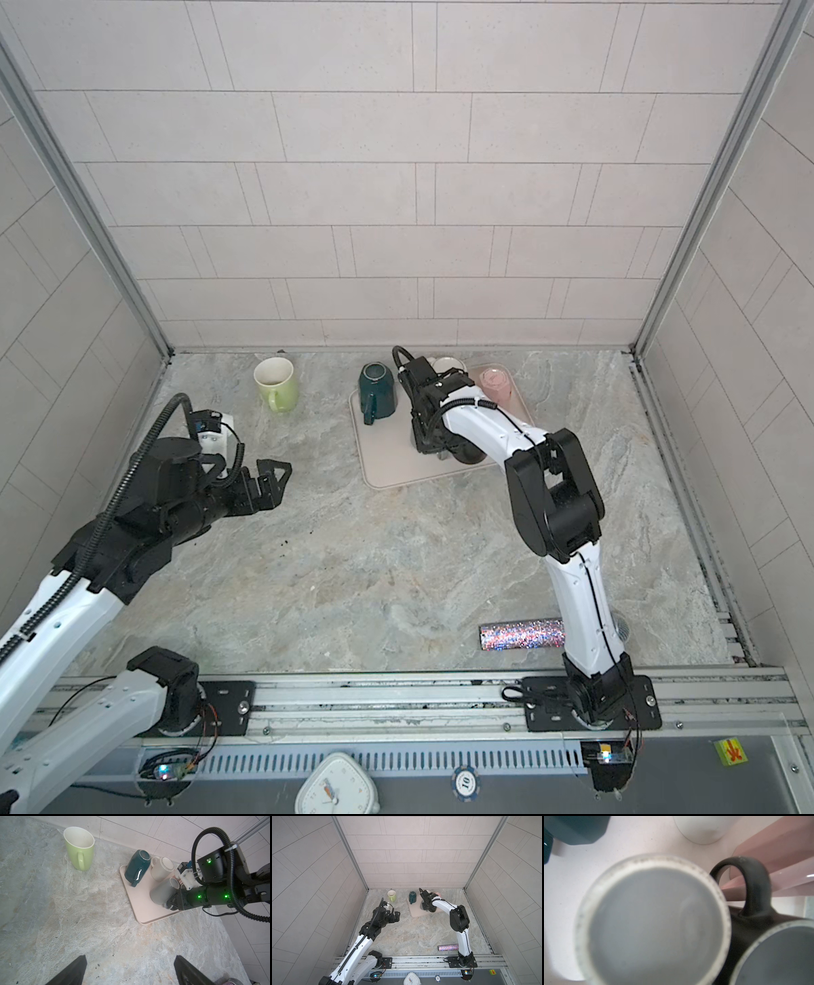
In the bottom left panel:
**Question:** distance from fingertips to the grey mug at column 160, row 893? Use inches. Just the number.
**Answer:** 13

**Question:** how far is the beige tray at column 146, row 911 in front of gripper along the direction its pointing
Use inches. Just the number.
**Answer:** 11

